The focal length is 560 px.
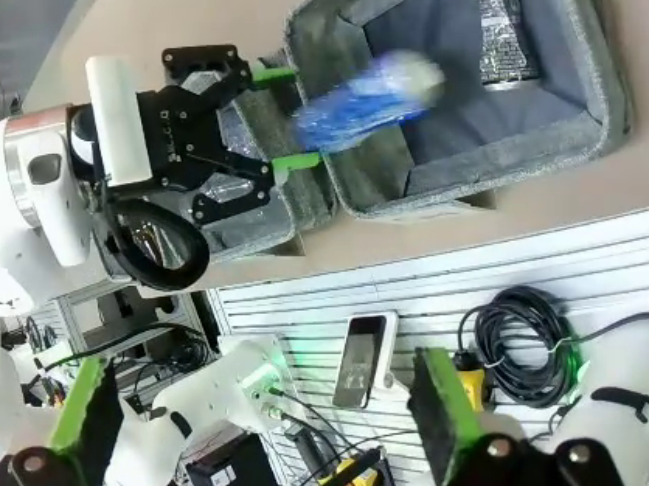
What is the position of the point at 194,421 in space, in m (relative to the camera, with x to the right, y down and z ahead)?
(-0.253, 0.363, 1.064)

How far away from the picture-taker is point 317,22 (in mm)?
554

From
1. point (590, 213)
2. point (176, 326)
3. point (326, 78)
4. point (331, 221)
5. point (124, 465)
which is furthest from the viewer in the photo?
point (176, 326)

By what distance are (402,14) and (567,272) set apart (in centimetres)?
36.3

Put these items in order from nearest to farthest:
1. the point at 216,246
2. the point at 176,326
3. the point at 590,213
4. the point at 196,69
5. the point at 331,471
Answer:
the point at 196,69 < the point at 590,213 < the point at 216,246 < the point at 331,471 < the point at 176,326

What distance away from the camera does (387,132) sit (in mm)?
585

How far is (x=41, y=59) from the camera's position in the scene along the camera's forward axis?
348.4cm

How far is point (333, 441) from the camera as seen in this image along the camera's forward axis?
1075 millimetres

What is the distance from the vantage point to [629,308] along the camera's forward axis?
0.59m

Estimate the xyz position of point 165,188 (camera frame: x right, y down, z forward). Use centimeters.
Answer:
(-11.6, -3.9, 39.4)

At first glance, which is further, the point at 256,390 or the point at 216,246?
the point at 256,390

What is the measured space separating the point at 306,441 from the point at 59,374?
1.93 metres

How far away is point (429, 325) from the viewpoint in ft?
2.72

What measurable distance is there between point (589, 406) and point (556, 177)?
0.703ft

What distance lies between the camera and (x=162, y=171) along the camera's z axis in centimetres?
38.1

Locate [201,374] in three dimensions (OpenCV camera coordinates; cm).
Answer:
(-24.7, 27.2, 110.0)

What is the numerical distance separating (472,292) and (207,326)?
1965 mm

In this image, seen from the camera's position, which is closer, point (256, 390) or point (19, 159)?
point (19, 159)

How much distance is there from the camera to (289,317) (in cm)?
106.6

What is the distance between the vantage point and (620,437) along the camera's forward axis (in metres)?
0.42

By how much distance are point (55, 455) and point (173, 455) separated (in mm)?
1035

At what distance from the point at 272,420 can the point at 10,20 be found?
4231 millimetres

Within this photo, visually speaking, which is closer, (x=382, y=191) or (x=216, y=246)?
(x=382, y=191)
